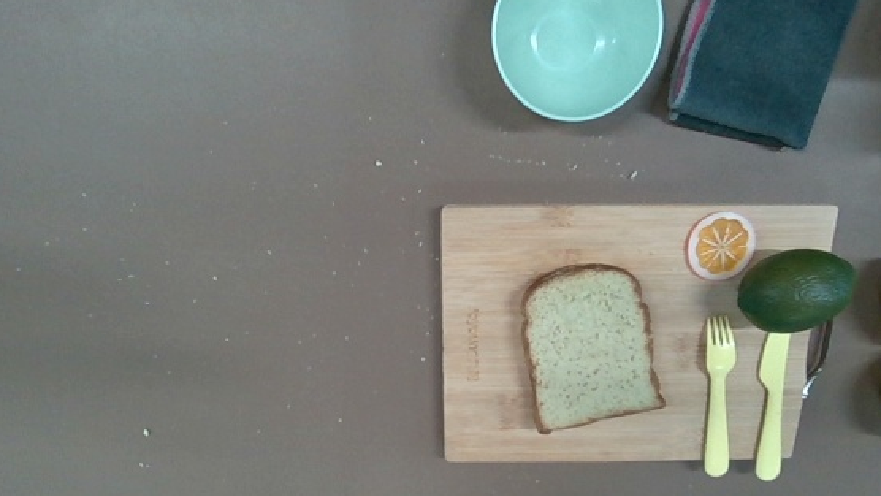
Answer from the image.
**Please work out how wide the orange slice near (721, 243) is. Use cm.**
About 5.8 centimetres.

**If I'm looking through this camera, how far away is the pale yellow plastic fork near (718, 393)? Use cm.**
About 54.8 centimetres.

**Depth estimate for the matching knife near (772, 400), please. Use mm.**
About 551 millimetres.

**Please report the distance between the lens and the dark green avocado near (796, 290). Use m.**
About 0.463 metres.

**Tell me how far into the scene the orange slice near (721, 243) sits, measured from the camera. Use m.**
About 0.507 metres.

